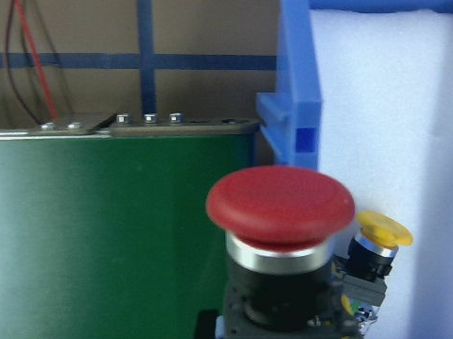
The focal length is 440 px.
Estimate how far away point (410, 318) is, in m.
0.334
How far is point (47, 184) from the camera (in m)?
0.244
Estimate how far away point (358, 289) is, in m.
0.285
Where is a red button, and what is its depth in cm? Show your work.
Pixel: (281, 208)
Endpoints: (207, 200), (353, 216)
Size in pixels = sqrt((353 - 207)^2 + (216 - 200)^2) = 147 px
Real size: about 4.5 cm
Distance from the camera = focal length * real size / size in pixels = 440 * 4.5 / 147 = 13.5 cm
